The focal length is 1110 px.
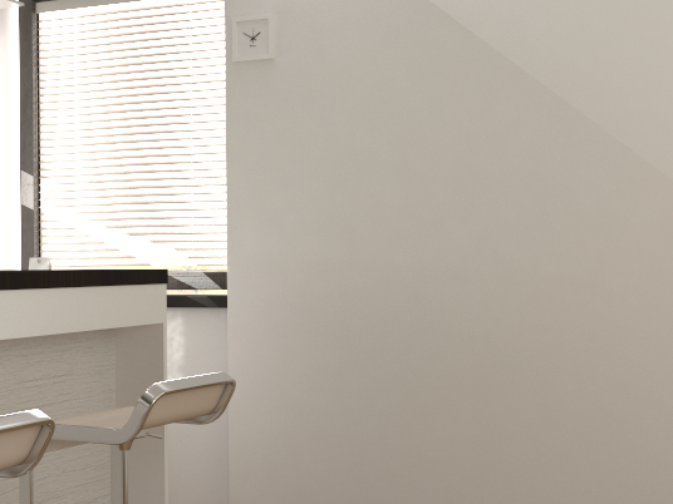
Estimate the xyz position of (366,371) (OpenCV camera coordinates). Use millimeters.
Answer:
(112, 462, 4294)

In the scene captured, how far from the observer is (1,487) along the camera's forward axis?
3438mm

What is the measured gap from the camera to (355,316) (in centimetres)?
431

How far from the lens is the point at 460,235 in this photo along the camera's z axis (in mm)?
4165

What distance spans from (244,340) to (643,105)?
176 cm

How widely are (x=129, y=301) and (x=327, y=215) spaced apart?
93cm

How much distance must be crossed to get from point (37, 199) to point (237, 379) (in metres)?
1.44

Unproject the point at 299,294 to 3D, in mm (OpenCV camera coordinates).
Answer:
(-147, 166, 4392)

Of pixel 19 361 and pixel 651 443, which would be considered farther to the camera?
pixel 651 443

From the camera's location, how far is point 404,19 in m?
4.25

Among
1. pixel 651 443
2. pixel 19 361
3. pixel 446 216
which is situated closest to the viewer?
pixel 19 361

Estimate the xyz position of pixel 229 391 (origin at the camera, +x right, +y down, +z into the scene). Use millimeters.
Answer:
(-295, 385, 3044)

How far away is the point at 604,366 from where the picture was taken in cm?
398

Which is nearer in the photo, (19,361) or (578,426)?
(19,361)

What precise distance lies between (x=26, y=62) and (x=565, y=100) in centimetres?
257

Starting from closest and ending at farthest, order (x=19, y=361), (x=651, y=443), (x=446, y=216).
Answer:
(x=19, y=361) → (x=651, y=443) → (x=446, y=216)

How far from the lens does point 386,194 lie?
4.27 metres

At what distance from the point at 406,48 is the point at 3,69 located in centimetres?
203

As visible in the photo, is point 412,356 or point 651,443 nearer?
point 651,443

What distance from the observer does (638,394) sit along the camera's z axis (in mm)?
3937

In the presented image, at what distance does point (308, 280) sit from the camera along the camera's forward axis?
4380 millimetres

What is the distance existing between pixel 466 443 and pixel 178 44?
2.16 metres

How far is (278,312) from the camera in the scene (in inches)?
174
